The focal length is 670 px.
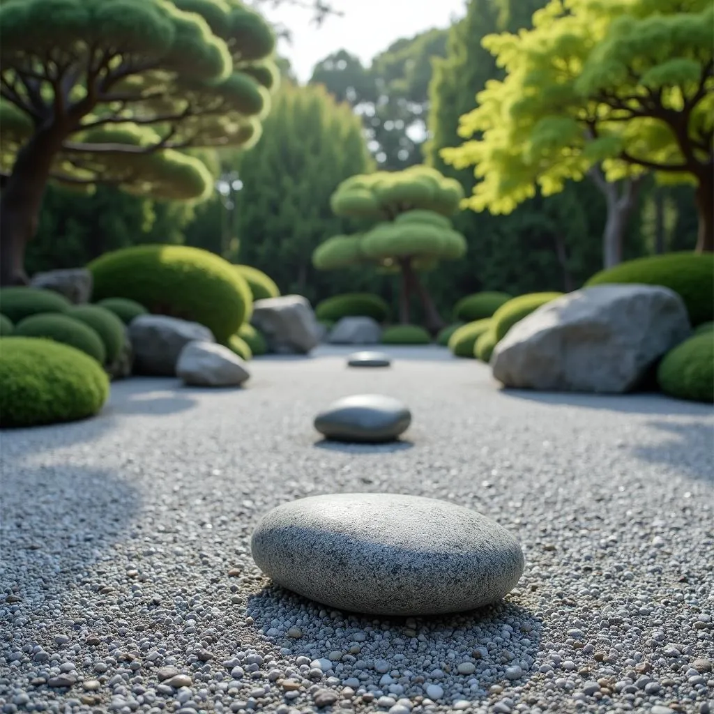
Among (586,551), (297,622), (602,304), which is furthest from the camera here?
(602,304)

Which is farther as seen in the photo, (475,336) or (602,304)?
(475,336)

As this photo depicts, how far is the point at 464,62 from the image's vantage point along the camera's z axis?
2030 cm

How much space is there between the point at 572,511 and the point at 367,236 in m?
15.7

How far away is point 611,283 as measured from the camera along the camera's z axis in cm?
862

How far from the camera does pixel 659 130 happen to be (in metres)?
10.2

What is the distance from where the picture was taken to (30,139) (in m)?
9.27

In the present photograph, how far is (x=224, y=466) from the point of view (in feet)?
12.4

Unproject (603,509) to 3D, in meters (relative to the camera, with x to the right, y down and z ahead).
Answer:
(1.12, 0.69, 3.03)

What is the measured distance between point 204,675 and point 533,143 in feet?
28.4

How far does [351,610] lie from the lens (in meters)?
1.99

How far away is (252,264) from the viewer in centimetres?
2186

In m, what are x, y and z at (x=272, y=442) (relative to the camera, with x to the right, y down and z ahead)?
(-0.57, 0.58, 4.49)

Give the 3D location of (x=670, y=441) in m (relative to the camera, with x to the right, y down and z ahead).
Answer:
(2.10, 0.57, 4.46)

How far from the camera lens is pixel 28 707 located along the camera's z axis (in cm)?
152

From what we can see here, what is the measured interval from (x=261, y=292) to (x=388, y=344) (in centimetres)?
403

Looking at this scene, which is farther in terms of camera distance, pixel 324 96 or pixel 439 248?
pixel 324 96

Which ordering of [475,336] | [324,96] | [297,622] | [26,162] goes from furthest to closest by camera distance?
[324,96], [475,336], [26,162], [297,622]

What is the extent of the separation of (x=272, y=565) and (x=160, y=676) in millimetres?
532

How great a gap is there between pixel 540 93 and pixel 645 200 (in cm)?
1151

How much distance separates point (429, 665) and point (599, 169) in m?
16.3

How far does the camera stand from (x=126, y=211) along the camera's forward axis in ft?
57.3

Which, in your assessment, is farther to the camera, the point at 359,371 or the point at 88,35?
the point at 359,371
